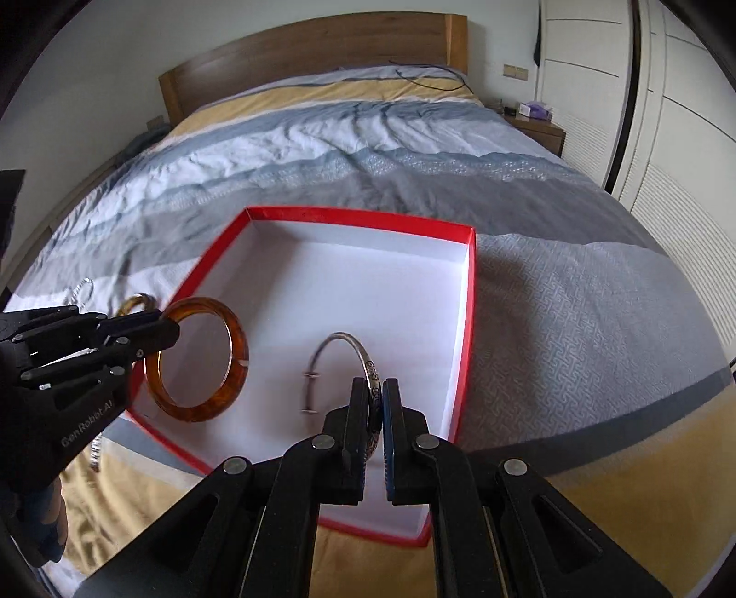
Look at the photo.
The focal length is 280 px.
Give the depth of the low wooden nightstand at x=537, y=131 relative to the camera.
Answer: 41.5 in
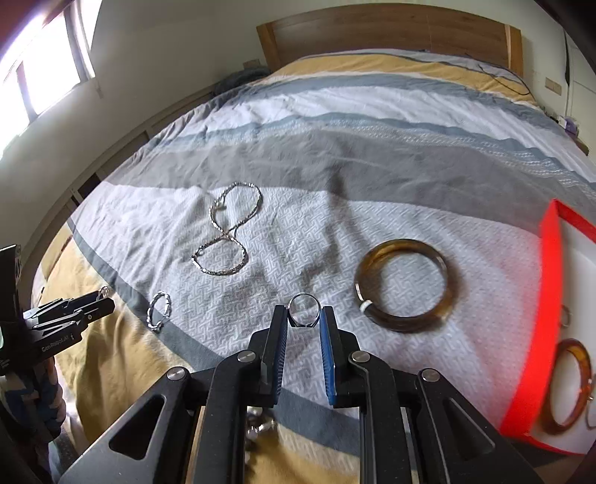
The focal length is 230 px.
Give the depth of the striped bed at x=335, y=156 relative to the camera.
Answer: 10.6 in
